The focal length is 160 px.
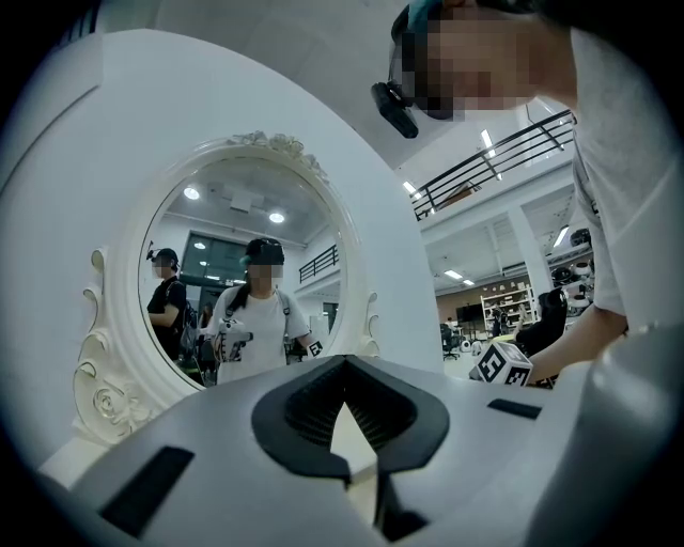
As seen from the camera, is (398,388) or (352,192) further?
(352,192)

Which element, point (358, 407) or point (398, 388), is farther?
point (358, 407)

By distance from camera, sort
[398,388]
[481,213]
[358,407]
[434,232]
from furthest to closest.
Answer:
[434,232] → [481,213] → [358,407] → [398,388]

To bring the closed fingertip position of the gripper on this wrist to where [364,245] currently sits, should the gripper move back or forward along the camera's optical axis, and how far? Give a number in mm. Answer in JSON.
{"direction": "forward", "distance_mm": 381}

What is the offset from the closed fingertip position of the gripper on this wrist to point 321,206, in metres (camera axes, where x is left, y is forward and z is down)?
(0.071, 0.362, -0.261)

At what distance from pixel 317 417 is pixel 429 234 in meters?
3.386

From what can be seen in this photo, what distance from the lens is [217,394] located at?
2.03 inches

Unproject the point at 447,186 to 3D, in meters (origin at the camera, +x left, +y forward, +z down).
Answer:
(-2.291, 2.881, -1.903)

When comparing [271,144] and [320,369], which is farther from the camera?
[271,144]

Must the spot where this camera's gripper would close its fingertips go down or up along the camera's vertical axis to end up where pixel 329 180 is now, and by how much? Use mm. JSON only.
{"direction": "up", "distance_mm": 350}

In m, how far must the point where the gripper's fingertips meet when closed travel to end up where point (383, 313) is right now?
0.375

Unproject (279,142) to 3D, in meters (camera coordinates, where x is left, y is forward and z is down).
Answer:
(0.174, 0.363, -0.370)

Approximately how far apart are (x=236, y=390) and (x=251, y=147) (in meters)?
0.500

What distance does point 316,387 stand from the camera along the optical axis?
0.073 metres

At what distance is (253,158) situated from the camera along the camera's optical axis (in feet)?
1.144

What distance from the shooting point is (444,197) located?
9.456ft

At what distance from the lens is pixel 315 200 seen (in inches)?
18.42

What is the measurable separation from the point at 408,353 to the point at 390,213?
594 millimetres

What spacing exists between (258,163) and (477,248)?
4277 millimetres

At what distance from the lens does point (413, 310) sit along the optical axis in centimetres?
58.3

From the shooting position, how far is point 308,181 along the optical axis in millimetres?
441

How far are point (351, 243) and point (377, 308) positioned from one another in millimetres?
203

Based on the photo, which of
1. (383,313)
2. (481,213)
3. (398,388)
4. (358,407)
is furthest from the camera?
(481,213)

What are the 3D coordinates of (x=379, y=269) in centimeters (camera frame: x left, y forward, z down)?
(-12.3, 50.9, -1.3)

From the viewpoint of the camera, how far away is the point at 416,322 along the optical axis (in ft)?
1.892

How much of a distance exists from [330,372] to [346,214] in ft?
1.469

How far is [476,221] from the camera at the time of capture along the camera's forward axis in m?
2.201
